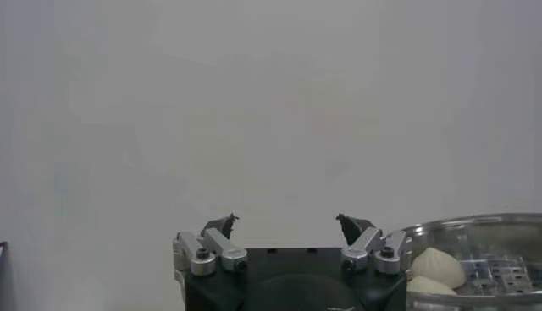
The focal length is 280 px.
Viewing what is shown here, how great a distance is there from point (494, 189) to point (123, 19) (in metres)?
0.949

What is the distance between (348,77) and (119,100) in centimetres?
54.9

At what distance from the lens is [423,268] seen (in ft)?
1.416

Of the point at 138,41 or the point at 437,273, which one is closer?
the point at 437,273

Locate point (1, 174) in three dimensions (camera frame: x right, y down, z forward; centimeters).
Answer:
(-66.7, 4.4, 67.9)

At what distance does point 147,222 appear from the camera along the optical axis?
68.8cm

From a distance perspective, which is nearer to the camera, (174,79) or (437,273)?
(437,273)

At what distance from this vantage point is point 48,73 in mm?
661

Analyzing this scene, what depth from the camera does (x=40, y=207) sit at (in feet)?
2.265

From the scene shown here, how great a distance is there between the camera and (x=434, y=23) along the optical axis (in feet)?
2.097

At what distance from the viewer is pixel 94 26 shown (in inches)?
25.51

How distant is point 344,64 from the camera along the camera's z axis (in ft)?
2.131

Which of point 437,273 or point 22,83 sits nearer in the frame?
point 437,273

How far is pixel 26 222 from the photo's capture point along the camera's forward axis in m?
0.693

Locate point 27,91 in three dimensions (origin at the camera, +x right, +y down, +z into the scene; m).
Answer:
(-0.586, -0.156, 0.660)

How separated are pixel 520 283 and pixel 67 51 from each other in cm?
98.1

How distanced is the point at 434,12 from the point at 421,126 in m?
0.265

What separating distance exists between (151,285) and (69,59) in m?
0.586

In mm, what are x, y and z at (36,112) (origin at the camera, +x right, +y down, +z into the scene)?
(-570, -106, 667)

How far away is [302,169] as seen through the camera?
0.665 m

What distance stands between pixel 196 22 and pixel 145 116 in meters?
0.253
